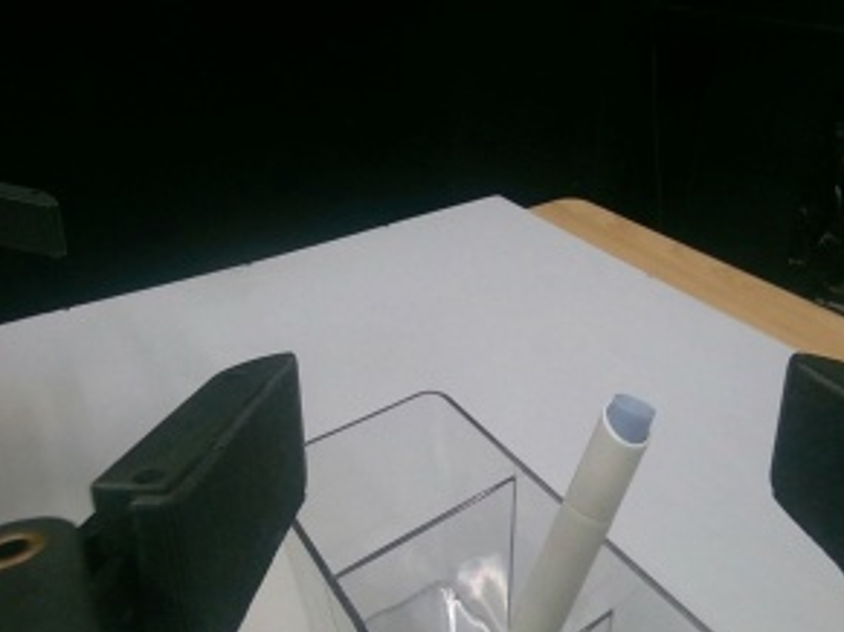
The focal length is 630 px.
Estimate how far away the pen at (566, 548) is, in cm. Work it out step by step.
Physical size ≈ 1.3 cm
Edge pixels: (545, 539), (593, 561)
Apparent size = sqrt((593 - 545)^2 + (561 - 539)^2) = 53 px
Distance from the camera = focal length * physical size / apparent size = 630 * 1.3 / 53 = 15.5 cm
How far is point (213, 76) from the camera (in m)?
0.600
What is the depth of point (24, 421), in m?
0.348
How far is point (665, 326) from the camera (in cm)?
43.4
